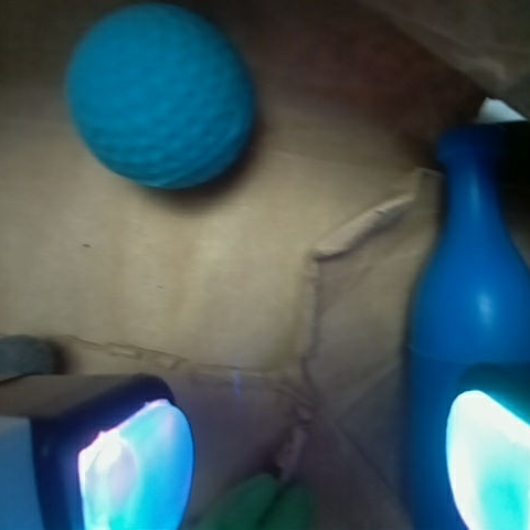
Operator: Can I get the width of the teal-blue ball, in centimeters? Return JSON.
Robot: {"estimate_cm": 4.0}
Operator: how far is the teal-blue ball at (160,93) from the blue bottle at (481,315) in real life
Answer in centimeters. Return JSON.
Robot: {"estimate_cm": 8.6}
